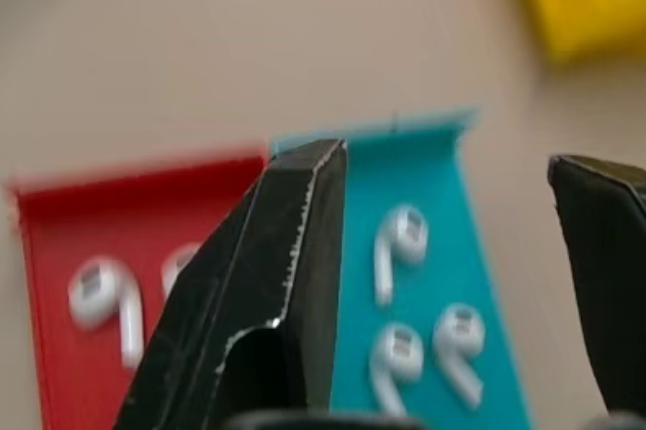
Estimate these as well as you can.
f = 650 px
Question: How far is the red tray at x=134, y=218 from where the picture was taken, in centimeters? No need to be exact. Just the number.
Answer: 20

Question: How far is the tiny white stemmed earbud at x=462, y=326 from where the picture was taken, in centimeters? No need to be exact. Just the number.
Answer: 22

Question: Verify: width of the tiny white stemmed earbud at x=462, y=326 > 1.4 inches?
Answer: Nope.

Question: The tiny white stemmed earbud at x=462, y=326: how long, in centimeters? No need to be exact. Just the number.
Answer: 3

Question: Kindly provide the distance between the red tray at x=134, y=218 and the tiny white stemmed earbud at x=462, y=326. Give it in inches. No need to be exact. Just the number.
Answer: 4

